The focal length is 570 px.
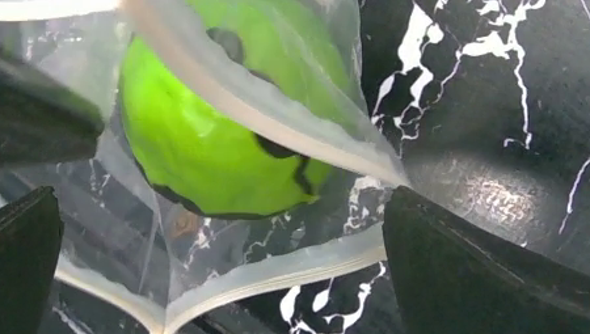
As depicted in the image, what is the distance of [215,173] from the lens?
179 mm

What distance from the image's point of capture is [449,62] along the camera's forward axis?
266 mm

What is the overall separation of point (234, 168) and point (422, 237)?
0.234 ft

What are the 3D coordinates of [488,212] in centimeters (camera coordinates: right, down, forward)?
(8.7, 2.0, 27.2)

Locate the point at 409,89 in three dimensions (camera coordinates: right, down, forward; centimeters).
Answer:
(5.4, -3.7, 27.6)

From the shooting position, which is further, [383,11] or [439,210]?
[383,11]

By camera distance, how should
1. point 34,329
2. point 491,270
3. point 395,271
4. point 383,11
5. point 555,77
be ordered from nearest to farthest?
point 491,270 → point 34,329 → point 395,271 → point 555,77 → point 383,11

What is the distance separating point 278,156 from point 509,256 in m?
0.089

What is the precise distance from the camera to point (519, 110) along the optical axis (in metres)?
0.258

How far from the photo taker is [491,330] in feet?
0.311

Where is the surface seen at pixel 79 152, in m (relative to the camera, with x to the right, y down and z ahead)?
(-0.063, -0.004, 0.159)

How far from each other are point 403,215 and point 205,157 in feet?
0.217

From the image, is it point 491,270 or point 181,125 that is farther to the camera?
point 181,125

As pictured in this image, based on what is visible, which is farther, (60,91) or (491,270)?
(60,91)

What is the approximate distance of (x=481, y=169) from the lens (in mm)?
269

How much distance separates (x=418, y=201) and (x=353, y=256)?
0.230 feet

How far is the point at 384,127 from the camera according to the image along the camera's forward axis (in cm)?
28.4

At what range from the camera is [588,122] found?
0.818ft

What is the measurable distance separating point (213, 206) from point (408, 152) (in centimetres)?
12.6

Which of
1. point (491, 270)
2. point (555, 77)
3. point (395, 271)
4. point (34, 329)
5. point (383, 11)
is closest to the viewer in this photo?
point (491, 270)

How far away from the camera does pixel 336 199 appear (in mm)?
298

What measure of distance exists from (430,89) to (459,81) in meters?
0.013

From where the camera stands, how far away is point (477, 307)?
9.9 centimetres
